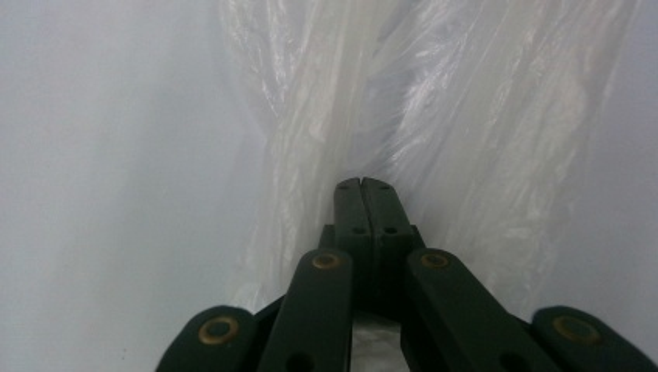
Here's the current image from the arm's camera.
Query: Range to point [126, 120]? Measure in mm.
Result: The camera is 130 millimeters from point [126, 120].
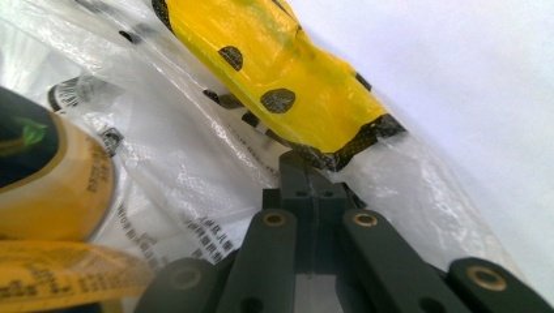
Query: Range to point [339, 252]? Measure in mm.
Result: The camera is 77 millimeters from point [339, 252].
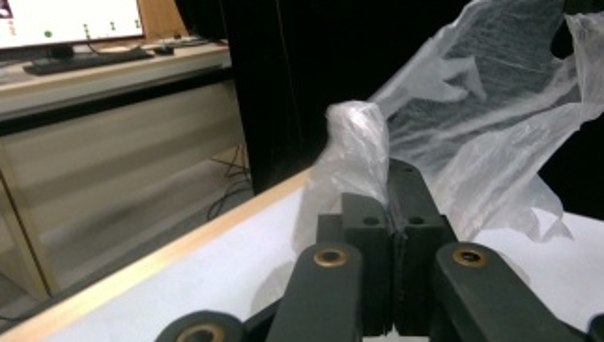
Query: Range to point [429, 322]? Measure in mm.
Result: The camera is 78 millimeters from point [429, 322].
